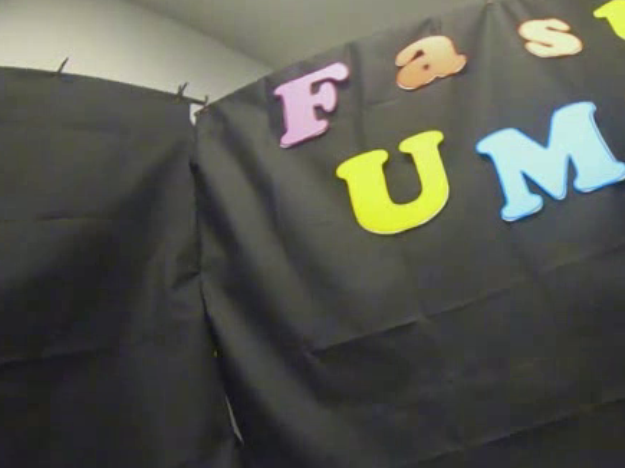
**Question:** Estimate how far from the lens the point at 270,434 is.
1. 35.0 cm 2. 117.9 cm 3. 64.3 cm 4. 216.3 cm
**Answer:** 2.

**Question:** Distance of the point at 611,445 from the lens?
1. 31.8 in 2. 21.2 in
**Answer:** 1.

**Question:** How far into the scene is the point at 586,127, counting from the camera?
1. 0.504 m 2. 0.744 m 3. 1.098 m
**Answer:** 3.

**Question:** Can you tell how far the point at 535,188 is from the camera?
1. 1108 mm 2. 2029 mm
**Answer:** 1.

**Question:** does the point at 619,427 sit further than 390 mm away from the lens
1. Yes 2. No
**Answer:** 1.

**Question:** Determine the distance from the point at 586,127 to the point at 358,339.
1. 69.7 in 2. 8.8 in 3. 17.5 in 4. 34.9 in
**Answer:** 4.

